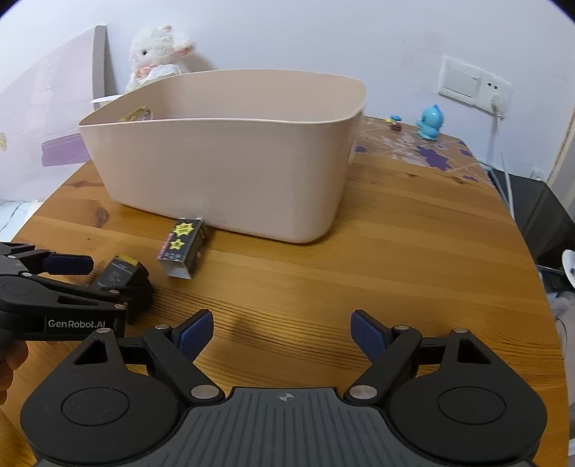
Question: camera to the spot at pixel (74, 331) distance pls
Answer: 11.0 cm

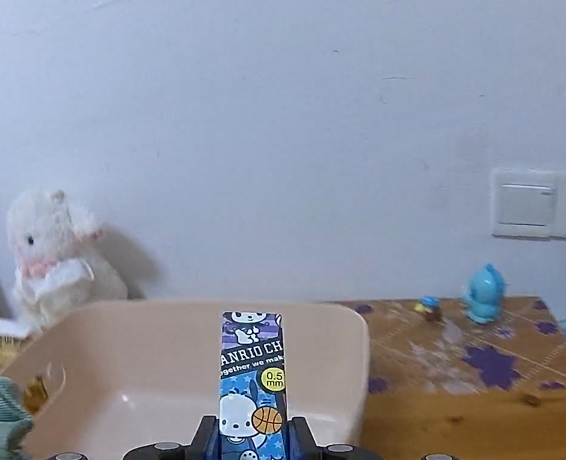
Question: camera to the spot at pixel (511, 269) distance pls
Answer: 55.9 cm

